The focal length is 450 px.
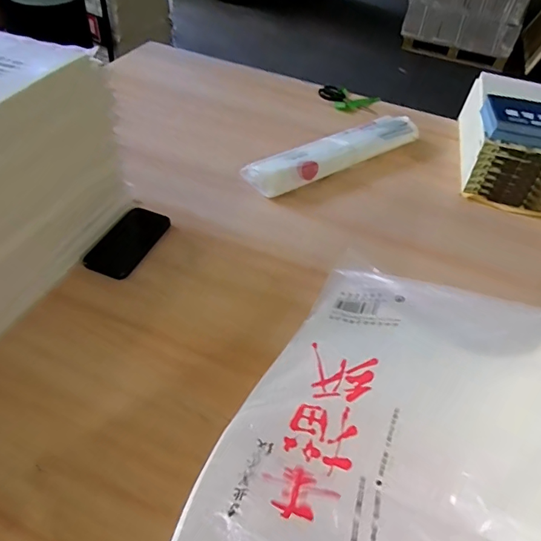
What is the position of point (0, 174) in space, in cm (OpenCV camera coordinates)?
(-30.5, -10.9, 51.1)

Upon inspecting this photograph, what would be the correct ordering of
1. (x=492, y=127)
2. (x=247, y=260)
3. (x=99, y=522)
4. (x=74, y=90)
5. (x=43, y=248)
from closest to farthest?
1. (x=99, y=522)
2. (x=74, y=90)
3. (x=43, y=248)
4. (x=247, y=260)
5. (x=492, y=127)

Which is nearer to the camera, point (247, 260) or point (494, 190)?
point (247, 260)

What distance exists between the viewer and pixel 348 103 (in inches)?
44.19

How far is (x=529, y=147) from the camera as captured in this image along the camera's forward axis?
0.830m

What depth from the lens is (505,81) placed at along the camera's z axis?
1.048 metres

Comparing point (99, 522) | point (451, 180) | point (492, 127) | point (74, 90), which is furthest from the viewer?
point (451, 180)

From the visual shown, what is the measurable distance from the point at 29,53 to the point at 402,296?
24.14 inches

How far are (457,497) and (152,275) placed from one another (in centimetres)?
48.8

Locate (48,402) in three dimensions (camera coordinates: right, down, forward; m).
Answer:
(-0.255, 0.152, 0.519)

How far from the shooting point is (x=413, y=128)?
3.241 ft

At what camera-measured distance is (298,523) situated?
1.156 ft

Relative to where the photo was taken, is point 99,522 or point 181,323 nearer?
point 99,522

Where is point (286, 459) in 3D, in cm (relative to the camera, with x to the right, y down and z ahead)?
(1.5, 17.6, 42.1)

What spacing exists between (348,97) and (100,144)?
0.729 m

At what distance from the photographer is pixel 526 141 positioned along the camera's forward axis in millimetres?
830

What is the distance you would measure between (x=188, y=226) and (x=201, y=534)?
0.506m

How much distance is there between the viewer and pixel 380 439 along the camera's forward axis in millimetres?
435

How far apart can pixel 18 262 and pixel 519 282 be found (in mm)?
779

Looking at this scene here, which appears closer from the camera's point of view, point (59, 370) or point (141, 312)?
point (59, 370)

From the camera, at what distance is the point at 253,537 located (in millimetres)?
339

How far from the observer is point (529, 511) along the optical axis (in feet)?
1.243

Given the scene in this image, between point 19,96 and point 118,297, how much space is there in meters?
0.280
